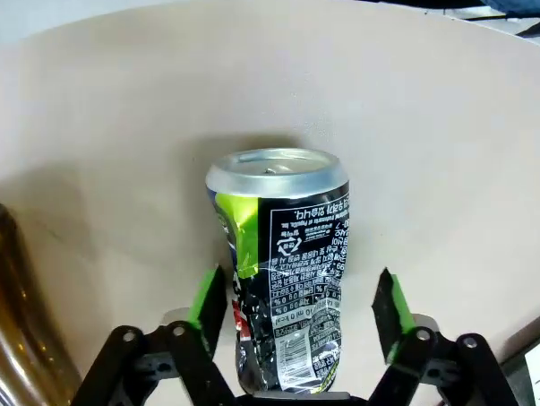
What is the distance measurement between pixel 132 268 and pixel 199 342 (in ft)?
0.202

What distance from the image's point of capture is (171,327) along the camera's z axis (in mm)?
104

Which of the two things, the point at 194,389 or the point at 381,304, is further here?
the point at 381,304

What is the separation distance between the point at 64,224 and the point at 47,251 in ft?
0.055

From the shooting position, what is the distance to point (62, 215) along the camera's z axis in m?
0.126

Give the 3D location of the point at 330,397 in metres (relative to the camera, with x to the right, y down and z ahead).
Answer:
(0.017, 0.056, 0.081)

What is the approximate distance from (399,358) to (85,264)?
13.7 cm

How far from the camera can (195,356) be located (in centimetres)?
9.1

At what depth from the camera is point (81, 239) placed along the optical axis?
0.131 m

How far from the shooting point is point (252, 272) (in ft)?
0.374

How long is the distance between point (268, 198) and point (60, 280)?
0.110 meters

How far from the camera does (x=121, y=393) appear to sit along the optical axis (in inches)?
3.22

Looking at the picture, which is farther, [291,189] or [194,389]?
[291,189]

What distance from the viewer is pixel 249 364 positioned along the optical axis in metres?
0.131

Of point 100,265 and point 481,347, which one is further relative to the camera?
point 100,265

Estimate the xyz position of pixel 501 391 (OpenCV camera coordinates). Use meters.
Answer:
(0.071, 0.057, 0.068)

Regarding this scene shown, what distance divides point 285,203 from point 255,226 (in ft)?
0.041

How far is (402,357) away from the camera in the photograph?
0.089m

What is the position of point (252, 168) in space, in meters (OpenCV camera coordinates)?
(-0.006, -0.012, 0.114)

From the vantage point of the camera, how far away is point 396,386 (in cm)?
7.6

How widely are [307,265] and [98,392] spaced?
0.083 meters
